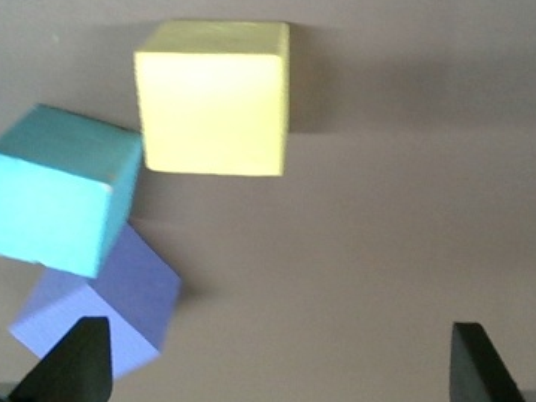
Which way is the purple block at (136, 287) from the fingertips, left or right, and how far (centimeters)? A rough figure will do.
It comes to 9 centimeters to the left.
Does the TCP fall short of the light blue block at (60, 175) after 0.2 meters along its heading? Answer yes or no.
no
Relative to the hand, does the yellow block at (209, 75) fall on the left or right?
Easy: left.
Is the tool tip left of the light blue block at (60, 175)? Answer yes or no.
no
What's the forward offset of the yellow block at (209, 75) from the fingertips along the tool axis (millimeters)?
Roughly 97 millimeters ahead of the tips.
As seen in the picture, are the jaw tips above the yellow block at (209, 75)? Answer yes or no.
No.
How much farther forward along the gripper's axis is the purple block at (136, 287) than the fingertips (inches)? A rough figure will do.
7 inches forward.
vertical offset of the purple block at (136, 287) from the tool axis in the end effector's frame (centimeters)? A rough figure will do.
In the gripper frame, the vertical correction needed to align with the purple block at (136, 287) is 4 centimeters down.
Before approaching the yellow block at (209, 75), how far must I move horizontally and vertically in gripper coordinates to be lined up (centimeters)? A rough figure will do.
To center the yellow block at (209, 75) on the tool axis, the gripper moves 4 centimeters to the left and 8 centimeters up.
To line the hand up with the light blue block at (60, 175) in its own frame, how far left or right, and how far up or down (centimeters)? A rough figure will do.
The gripper should go 11 centimeters to the left and 3 centimeters up.
